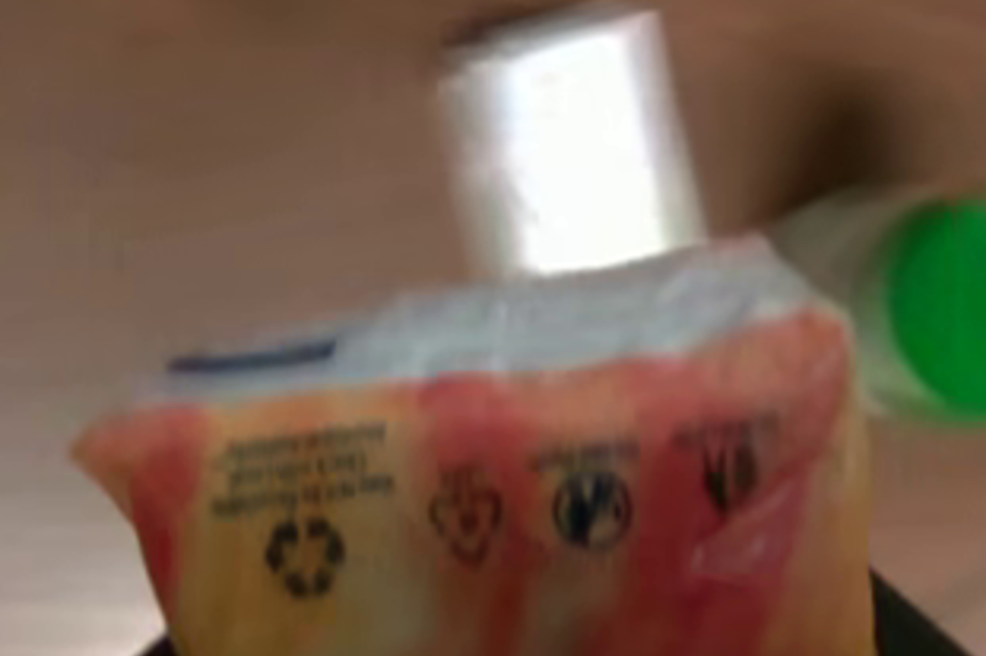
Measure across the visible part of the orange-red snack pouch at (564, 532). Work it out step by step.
Physical span ~ 4.8 cm
Opposite edges: (145, 550), (867, 520)
Span in pixels = sqrt((867 - 145)**2 + (550 - 520)**2) = 723 px
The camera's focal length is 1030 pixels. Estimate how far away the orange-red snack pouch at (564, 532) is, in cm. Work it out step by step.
Depth = focal length * physical span / span in pixels = 1030 * 4.8 / 723 = 6.8 cm
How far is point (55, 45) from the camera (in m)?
0.28
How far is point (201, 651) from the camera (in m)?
0.07
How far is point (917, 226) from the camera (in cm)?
28.9
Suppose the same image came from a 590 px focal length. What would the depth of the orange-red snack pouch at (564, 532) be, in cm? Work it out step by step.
Depth = focal length * physical span / span in pixels = 590 * 4.8 / 723 = 3.9 cm
